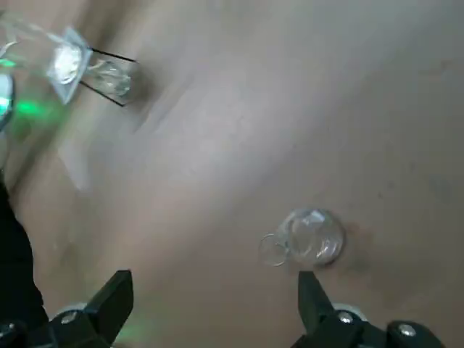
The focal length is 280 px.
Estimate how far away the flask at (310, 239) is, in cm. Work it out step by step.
True span ~ 13.3 cm
Edges: (261, 239), (345, 239)
Apparent span = 345 - 261 = 84 px
Distance from the camera = focal length * true span / apparent span = 280 * 13.3 / 84 = 44.3 cm
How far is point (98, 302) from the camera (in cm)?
10.8
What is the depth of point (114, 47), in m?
0.725
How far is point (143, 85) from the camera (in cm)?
65.5
